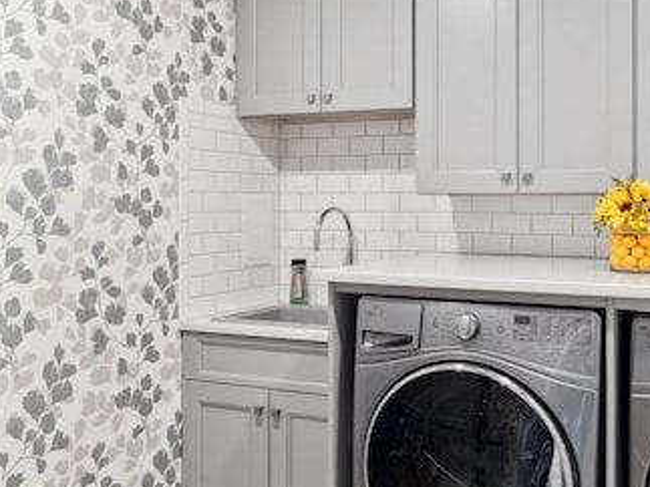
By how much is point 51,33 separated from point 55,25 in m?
0.03

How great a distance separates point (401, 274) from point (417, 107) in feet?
2.60

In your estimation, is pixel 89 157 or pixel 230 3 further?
pixel 230 3

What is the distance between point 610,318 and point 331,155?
1678 millimetres

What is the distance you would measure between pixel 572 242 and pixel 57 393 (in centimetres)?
187

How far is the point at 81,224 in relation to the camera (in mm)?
2752

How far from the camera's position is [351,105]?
3.16 m

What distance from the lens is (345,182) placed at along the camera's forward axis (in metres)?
3.53

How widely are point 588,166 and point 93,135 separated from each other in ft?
5.43

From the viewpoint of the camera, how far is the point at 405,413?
2479 millimetres

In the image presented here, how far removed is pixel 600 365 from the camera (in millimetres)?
2194

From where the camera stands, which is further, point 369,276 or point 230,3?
point 230,3

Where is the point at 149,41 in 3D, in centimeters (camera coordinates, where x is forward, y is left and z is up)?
(300, 63, 73)

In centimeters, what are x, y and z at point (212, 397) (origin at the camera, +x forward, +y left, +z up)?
(315, 41, -57)

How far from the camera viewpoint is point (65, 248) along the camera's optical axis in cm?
270

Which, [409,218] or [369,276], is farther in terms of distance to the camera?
[409,218]

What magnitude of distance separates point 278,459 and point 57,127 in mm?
1356

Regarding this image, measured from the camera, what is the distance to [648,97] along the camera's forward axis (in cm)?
256

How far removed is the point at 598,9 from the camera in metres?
2.64

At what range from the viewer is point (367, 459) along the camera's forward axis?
2.55 metres

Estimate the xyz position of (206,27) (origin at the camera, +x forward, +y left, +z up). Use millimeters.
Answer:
(3260, 466, 857)
